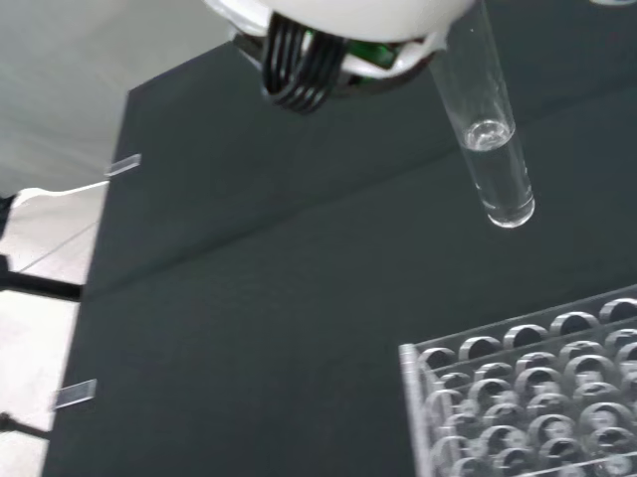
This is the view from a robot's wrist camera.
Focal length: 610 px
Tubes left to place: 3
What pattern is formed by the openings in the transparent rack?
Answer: The round openings form a regular grid of rows.
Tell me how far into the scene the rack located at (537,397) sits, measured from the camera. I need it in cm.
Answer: About 36.1 centimeters from the camera.
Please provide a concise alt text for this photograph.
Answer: A clear tube containing a colourless liquid is suspended above a dark surface near a transparent rack with round holes.
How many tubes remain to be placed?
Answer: 3 tubes
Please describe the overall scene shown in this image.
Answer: The scene shows a dark, matte work surface viewed at an angle, with a transparent rack of round holes at the lower right. A clear tube partly filled with liquid is at the upper right, beside a white device with black wires at the top of the view. Pieces of clear tape are visible along the left edge of the dark surface.
